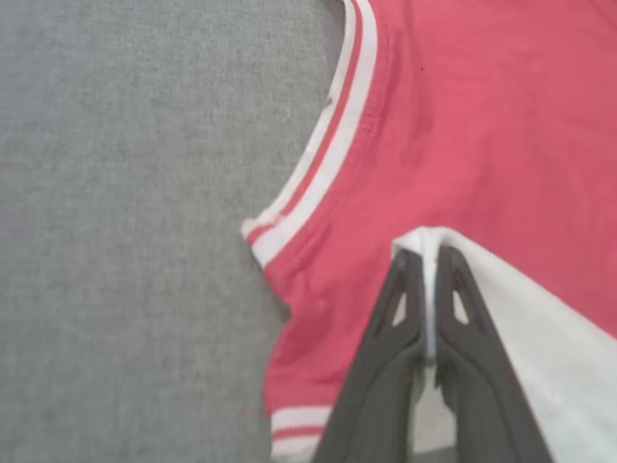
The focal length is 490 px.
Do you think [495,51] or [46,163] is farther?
[495,51]

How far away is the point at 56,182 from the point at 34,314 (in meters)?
0.045

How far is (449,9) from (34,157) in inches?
7.57

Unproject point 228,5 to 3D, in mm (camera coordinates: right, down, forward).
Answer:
(-35, -101, 227)

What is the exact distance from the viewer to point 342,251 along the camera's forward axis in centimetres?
17.6

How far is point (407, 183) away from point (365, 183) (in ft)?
0.056

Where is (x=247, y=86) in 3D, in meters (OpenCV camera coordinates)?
(-0.024, -0.059, 0.208)

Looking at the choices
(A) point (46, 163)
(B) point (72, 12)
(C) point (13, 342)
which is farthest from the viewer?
(B) point (72, 12)

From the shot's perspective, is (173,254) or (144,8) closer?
(173,254)

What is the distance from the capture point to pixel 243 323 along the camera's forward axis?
0.171m

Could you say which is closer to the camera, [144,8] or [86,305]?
[86,305]

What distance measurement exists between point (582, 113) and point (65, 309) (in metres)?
0.238

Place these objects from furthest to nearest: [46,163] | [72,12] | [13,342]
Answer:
[72,12] > [46,163] > [13,342]

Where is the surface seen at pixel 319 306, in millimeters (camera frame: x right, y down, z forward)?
(4, 25, 164)

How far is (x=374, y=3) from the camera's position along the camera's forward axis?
21.4 cm

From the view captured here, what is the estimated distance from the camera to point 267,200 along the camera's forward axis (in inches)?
7.43

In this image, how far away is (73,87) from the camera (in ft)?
0.653

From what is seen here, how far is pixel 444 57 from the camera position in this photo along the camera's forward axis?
225mm

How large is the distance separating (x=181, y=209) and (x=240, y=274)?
3.1 cm

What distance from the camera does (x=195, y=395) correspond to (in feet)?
0.532

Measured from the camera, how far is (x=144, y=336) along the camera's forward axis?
16.7 cm

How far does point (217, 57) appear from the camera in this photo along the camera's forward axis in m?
0.213

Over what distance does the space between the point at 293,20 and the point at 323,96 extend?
4.5 centimetres
